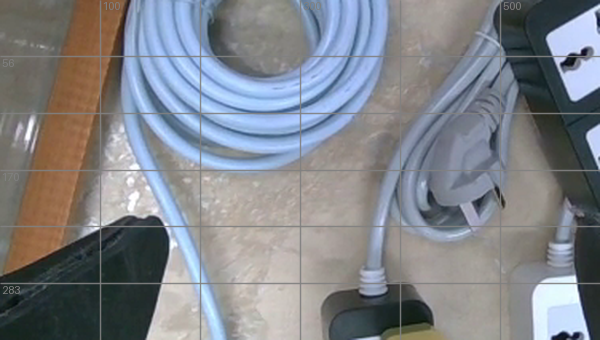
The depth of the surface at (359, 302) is 32 centimeters.
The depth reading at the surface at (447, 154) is 30 centimeters.
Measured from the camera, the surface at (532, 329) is 32 centimeters away.
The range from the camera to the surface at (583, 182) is 31 centimeters.
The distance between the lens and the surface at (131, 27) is 30 centimeters.
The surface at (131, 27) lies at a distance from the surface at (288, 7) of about 7 centimeters.
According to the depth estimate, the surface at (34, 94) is 32 centimeters from the camera.
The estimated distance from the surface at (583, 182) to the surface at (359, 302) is 12 centimeters.
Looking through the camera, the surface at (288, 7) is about 33 centimeters away.
